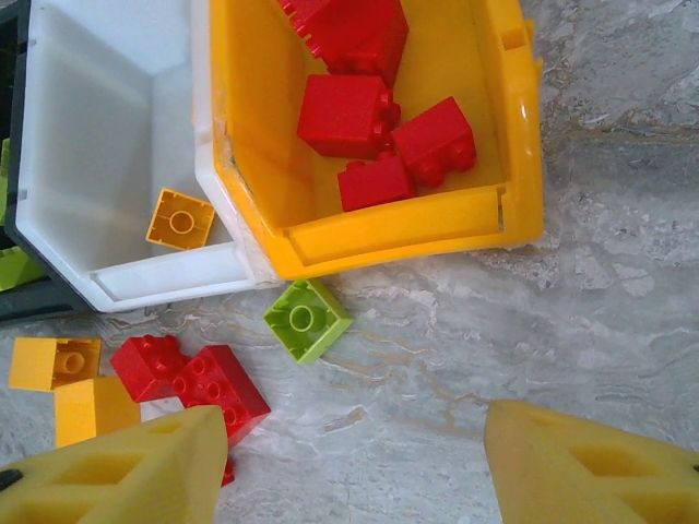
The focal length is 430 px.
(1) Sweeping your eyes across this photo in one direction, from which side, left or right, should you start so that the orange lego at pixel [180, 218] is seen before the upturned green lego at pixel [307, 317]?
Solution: left
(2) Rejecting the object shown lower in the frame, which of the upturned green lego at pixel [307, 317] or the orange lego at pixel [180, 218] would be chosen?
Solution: the orange lego
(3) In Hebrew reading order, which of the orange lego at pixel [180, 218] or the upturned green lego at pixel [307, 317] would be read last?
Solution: the orange lego
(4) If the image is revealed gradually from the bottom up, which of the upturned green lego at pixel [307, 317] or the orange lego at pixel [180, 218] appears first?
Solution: the upturned green lego
